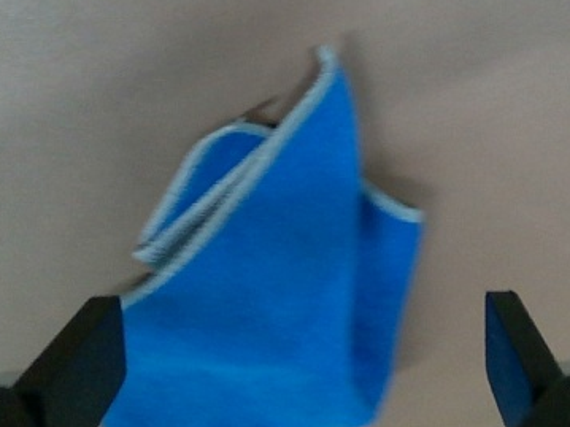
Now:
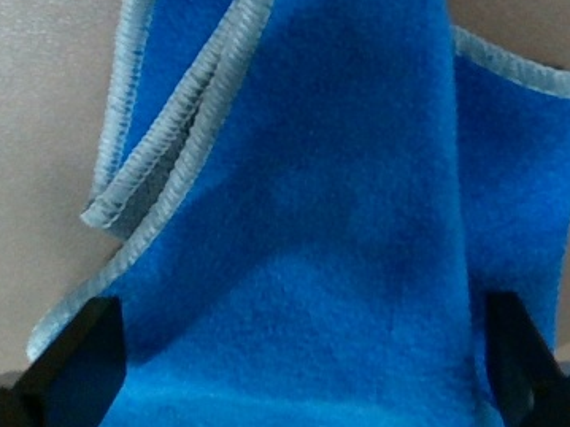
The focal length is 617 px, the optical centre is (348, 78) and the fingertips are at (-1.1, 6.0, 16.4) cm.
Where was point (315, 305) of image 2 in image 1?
[270, 312]
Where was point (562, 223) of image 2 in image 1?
[402, 288]
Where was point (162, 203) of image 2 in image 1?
[186, 253]
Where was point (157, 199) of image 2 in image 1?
[184, 249]
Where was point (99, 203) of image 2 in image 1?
[147, 247]
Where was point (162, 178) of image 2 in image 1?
[190, 237]
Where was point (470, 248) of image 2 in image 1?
[353, 295]
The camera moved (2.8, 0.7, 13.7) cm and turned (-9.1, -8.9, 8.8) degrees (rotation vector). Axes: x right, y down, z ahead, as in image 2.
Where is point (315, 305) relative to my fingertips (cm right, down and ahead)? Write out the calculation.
In image 1: (270, 312)
Lens distortion: small
Corrected for the turn = (270, 312) rotated by (9.1, 8.9, -8.8) degrees = (395, 206)
Disparity in y = 206 - 305 = -99 px
Pixels from centre = 206 - 78 = 128 px
Depth = (focal length * move down - pixels from centre * move ahead) / disparity = (617 * 0.7 - 128 * 13.7) / (-99) = (431.9 - 1753.6) / (-99) = -1321.7 / (-99) = 13.4 cm
Right of the camera = (x - centre x) * depth / focal length = (315 - 348) * 13.4 / 617 = -0.7 cm
Down from the camera = (y - centre y) * depth / focal length = (305 - 78) * 13.4 / 617 = 4.9 cm
Offset = (right, down, depth) - fingertips = (-0.7, 4.9, 13.4) - (-1.1, 6.0, 16.4) = (0.4, -1.1, -3.0) cm
Is that point where the fingertips would close? maybe
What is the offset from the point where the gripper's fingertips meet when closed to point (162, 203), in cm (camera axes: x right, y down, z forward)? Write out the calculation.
In image 1: (186, 253)
Lens distortion: small
Corrected for the turn = (186, 253) rotated by (9.1, 8.9, -8.8) degrees = (308, 162)
Disparity in x = 308 - 162 = 146 px
Pixels from centre = 308 - 348 = -40 px
Depth = (focal length * move right - pixels from centre * move ahead) / disparity = (617 * 2.8 - (-40) * 13.7) / 146 = (1727.6 - (-548)) / 146 = 2275.6 / 146 = 15.6 cm
Right of the camera = (x - centre x) * depth / focal length = (162 - 348) * 15.6 / 617 = -4.7 cm
Down from the camera = (y - centre y) * depth / focal length = (203 - 78) * 15.6 / 617 = 3.2 cm
Offset = (right, down, depth) - fingertips = (-4.7, 3.2, 15.6) - (-1.1, 6.0, 16.4) = (-3.6, -2.8, -0.8) cm
Is that point where the fingertips would close? no
